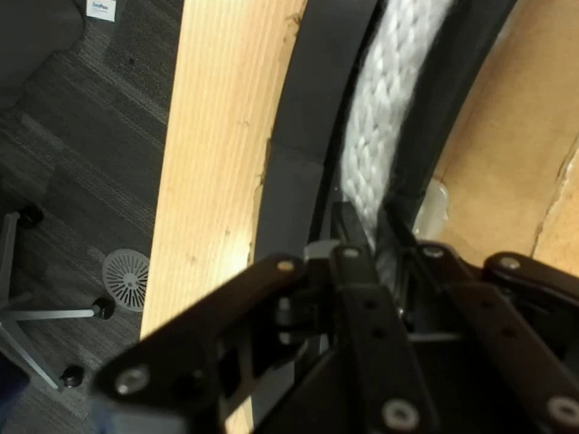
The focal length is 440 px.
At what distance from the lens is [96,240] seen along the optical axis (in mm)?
1426

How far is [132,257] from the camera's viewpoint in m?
1.406

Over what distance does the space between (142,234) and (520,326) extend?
1.374 metres

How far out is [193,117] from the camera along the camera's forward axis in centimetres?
24.9

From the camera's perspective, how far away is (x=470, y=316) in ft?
0.302

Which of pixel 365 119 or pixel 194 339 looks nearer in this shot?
pixel 194 339

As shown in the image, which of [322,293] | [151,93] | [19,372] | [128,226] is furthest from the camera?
[19,372]

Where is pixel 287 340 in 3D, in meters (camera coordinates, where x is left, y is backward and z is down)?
(0.001, -0.123, 0.034)

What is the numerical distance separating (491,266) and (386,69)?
0.072 meters

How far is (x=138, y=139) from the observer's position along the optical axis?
1.276 metres

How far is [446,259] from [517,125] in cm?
11.6

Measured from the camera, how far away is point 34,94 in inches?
52.32

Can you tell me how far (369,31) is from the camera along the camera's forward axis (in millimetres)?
153

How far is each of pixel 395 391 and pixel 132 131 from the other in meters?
1.318

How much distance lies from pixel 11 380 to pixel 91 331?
437 millimetres

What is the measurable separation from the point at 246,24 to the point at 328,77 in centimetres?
8.7

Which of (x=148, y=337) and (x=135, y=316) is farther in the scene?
(x=135, y=316)

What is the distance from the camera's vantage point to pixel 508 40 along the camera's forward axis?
0.197 metres

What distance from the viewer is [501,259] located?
121 millimetres

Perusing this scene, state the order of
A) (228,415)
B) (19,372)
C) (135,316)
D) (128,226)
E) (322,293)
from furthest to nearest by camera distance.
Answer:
(19,372), (135,316), (128,226), (322,293), (228,415)

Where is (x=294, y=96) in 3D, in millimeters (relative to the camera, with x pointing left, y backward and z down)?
(-2, -171, -47)

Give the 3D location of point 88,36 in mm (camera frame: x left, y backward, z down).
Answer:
(551, -1225, -496)

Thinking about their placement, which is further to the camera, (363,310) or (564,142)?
(564,142)
